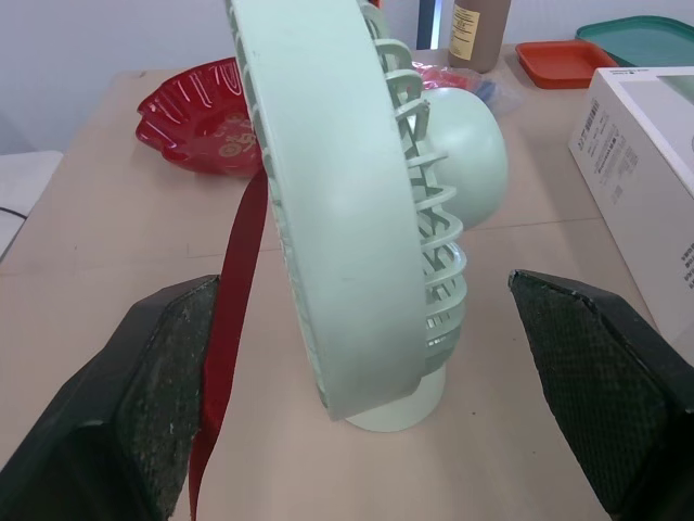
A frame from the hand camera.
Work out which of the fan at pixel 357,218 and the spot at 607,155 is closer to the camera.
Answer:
fan at pixel 357,218
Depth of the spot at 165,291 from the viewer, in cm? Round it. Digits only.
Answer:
8
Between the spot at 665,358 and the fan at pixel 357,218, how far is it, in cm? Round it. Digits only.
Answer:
5
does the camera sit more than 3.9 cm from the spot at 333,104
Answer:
yes
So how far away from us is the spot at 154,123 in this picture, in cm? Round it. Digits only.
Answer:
45
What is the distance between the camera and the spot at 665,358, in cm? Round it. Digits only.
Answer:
6
